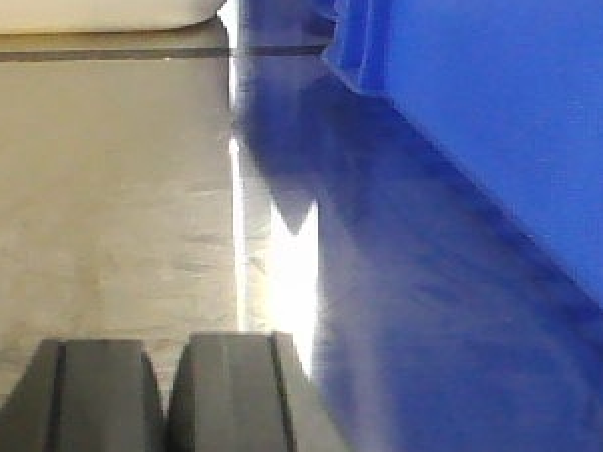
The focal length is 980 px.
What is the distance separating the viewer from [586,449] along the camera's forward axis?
23.7 centimetres

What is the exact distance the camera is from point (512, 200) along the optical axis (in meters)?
0.320

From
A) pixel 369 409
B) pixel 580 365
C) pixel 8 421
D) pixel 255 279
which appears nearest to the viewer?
pixel 8 421

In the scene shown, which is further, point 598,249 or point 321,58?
point 321,58

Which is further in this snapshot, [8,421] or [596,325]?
[596,325]

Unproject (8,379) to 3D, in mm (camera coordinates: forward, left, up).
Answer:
(240, 72, -38)

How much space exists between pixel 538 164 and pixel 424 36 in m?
0.086

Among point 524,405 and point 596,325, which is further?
point 596,325

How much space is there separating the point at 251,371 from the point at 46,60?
38.7cm

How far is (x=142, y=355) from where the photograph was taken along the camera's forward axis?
0.100 m

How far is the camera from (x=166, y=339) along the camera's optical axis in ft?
0.859

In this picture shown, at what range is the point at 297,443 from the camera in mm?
90

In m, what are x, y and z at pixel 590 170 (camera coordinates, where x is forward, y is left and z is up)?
(0.276, -0.076, 0.015)

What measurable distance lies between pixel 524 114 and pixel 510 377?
8.5cm

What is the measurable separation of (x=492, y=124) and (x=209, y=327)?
0.119 metres

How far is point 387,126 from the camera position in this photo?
0.403 metres

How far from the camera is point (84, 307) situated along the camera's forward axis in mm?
273

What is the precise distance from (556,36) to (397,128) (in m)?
0.125

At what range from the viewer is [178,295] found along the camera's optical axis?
282 millimetres

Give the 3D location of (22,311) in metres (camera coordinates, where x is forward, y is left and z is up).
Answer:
(0.268, 0.077, -0.024)

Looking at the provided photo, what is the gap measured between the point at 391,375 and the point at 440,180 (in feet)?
0.397

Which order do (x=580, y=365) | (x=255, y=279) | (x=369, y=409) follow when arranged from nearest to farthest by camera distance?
(x=369, y=409)
(x=580, y=365)
(x=255, y=279)

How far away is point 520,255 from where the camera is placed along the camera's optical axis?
1.029 ft
